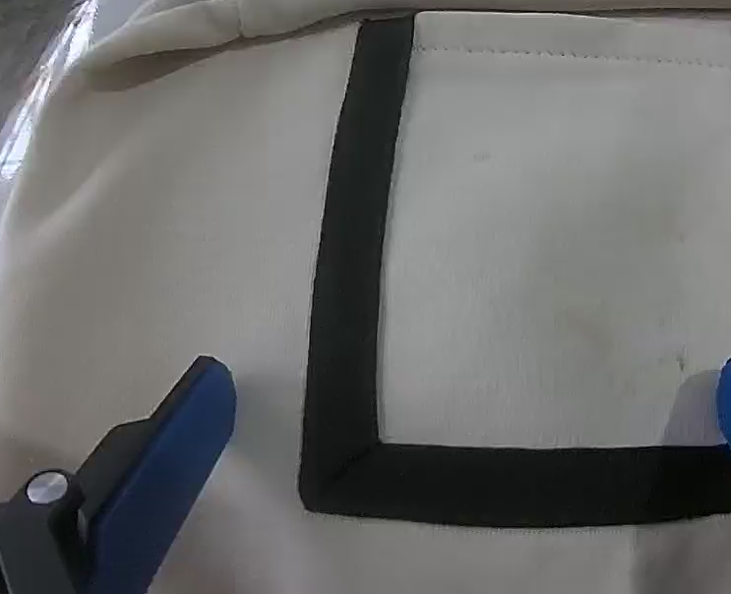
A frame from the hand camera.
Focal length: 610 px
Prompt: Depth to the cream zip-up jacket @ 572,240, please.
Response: 12.1 cm from the camera.

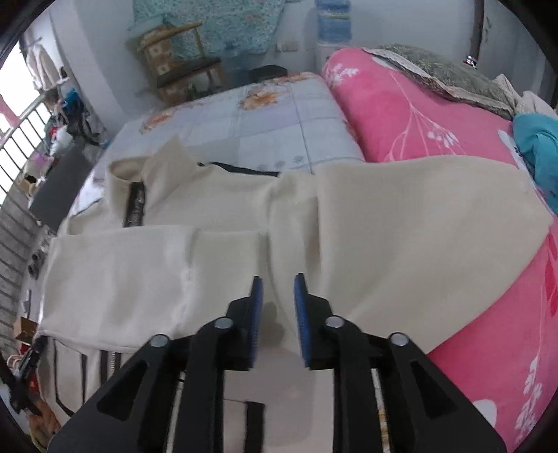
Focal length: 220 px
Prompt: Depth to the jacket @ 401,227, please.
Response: 15.6 cm from the camera.

